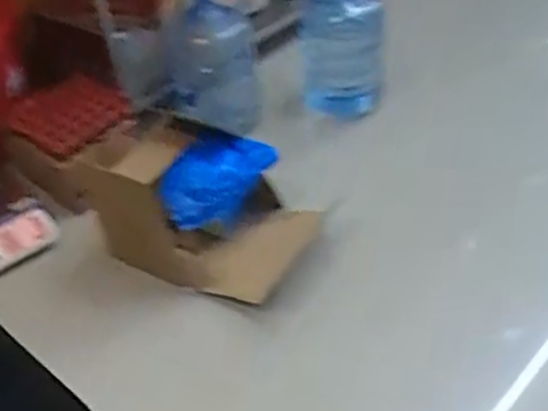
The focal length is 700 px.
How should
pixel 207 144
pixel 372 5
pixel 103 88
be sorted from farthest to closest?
1. pixel 103 88
2. pixel 372 5
3. pixel 207 144

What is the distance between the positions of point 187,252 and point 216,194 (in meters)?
0.192

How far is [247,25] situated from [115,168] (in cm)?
84.7

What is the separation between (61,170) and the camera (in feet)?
7.289

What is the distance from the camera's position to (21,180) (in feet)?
7.402

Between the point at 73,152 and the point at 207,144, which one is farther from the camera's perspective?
the point at 73,152

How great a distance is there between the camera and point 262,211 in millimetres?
1945

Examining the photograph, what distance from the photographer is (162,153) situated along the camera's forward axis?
6.552 ft

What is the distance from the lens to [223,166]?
1.878m

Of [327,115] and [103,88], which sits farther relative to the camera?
[327,115]

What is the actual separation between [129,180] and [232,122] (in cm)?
97.1

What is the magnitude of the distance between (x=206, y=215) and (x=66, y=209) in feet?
1.706

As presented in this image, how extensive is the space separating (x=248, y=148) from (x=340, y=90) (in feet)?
2.740

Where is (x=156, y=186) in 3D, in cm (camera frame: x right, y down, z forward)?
(-33.2, -5.4, 200.6)

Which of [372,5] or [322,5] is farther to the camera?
[322,5]

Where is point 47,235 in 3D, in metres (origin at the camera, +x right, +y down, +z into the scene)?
(-0.727, 0.097, 2.276)

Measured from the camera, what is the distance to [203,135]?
1888mm

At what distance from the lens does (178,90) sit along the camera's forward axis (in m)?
2.888

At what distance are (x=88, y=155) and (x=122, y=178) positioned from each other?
0.185 metres

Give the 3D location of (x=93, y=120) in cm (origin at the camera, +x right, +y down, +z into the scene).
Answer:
(-58.0, -27.3, 227.2)

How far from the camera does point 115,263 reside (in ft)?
6.962

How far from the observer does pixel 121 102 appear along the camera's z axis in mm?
2284

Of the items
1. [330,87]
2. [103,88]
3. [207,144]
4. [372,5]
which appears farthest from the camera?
[330,87]
